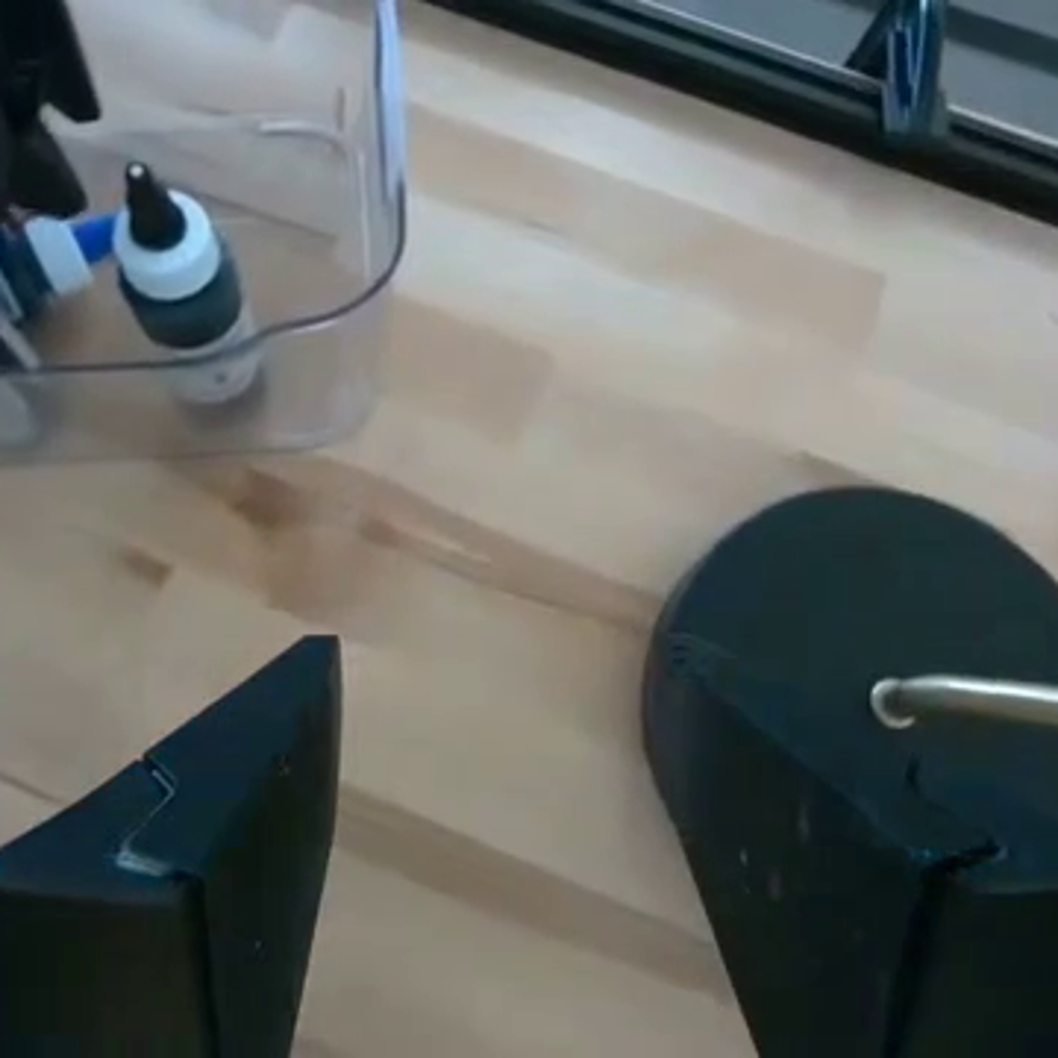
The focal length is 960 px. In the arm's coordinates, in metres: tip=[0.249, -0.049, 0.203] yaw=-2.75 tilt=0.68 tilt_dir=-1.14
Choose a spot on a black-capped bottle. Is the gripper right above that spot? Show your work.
Black-capped bottle: at (174, 271)
Going straight down, the gripper lands at: (483, 788)
Error right in the image ≈ -0.095 m
Error up in the image ≈ 0.150 m
Image right, in the arm's axes = (cos(yaw), sin(yaw)) = (cos(-2.75), sin(-2.75)) = (-0.924, -0.382)
Image up, in the arm's axes = (-sin(yaw), cos(yaw)) = (0.382, -0.924)
Move = error right · image right + error up · image up = -0.095 · (-0.924, -0.382) + 0.150 · (0.382, -0.924) = (0.145, -0.102) m
Goal = tip + move = (0.249, -0.049) + (0.145, -0.102) = (0.394, -0.151) m
Distance to move = √(0.145² + (-0.102)²) = 0.177 m
Lined up (within 0.02 m)? 0.177 ≥ 0.02, so no
